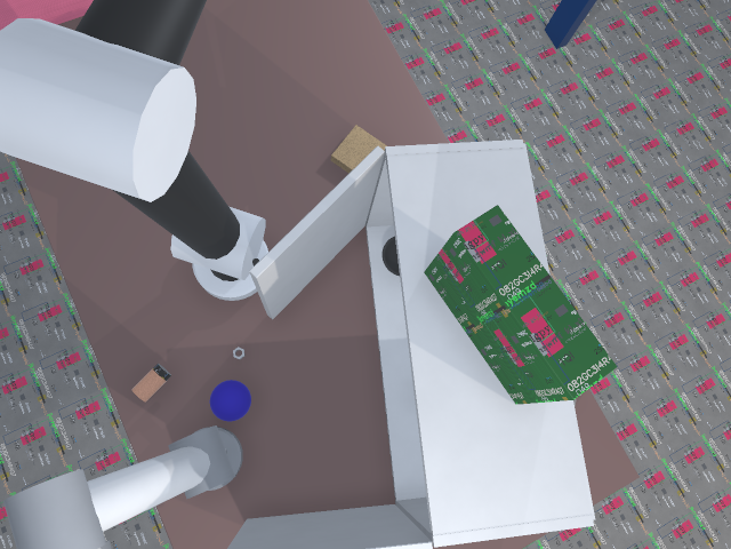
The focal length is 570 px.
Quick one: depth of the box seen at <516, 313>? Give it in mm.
The depth is 593 millimeters.
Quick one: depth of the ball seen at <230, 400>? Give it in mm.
The depth is 955 millimeters.
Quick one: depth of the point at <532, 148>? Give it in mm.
The depth is 2019 millimeters.
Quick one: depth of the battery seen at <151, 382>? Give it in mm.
The depth is 986 millimeters.
